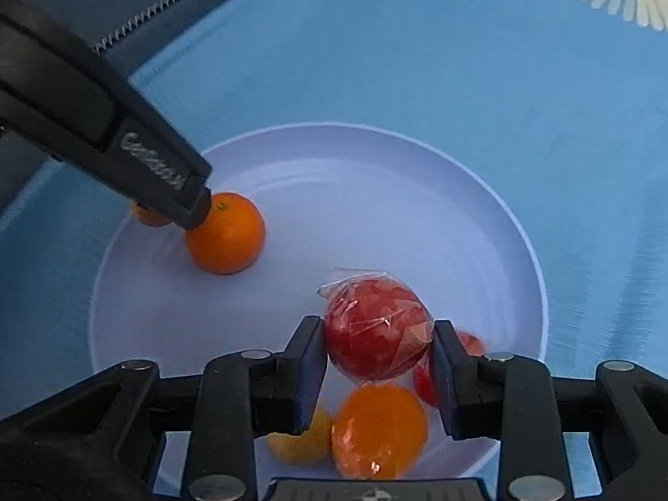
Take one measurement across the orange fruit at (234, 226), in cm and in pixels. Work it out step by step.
Actual span ≈ 3.8 cm
Opposite edges: (203, 269), (252, 203)
Apparent span = √((252 - 203)² + (269 - 203)²) = 82 px
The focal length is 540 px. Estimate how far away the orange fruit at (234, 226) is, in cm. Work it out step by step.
Depth = focal length × actual span / apparent span = 540 × 3.8 / 82 = 25.0 cm
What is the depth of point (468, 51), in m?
0.374
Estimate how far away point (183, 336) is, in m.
0.227
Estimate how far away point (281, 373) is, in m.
0.100
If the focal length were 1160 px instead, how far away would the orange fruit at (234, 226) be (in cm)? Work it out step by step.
Depth = focal length × actual span / apparent span = 1160 × 3.8 / 82 = 53.8 cm
